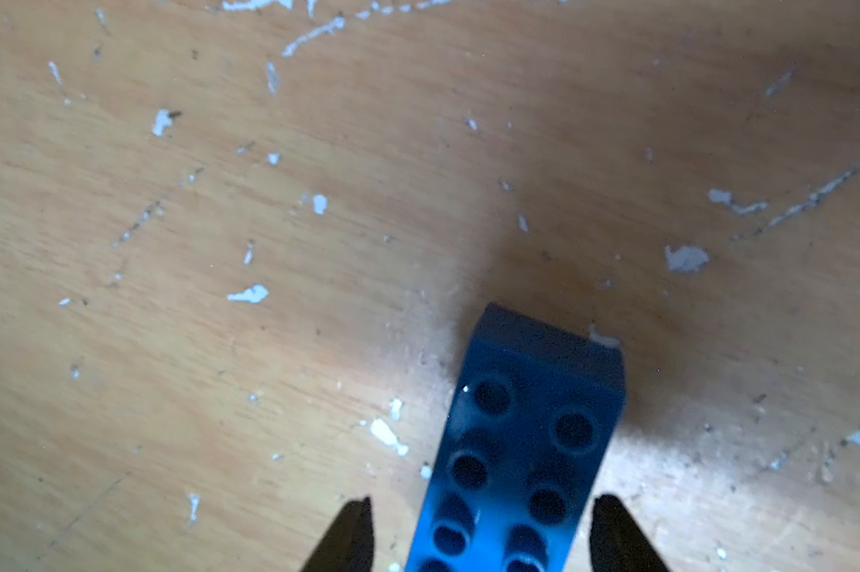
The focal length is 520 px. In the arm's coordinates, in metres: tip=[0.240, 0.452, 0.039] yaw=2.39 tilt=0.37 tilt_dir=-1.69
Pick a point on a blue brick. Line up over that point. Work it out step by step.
Blue brick: pixel (518, 413)
Going straight down, the gripper lands at: (480, 498)
Gap right in the image ≈ 0.008 m
Gap up in the image ≈ 0.017 m
Image right, in the arm's axes = (cos(yaw), sin(yaw)) = (cos(2.39), sin(2.39)) = (-0.731, 0.683)
Image up, in the arm's axes = (-sin(yaw), cos(yaw)) = (-0.683, -0.731)
Move = gap right * image right + gap up * image up = 0.008 * (-0.731, 0.683) + 0.017 * (-0.683, -0.731) = (-0.017, -0.007) m
Target = tip + move = (0.240, 0.452) + (-0.017, -0.007) = (0.223, 0.445) m
Length of the move = sqrt((-0.017)^2 + (-0.007)^2) = 0.018 m
Lined up already (within 0.02 m)? 0.018 < 0.02, so yes
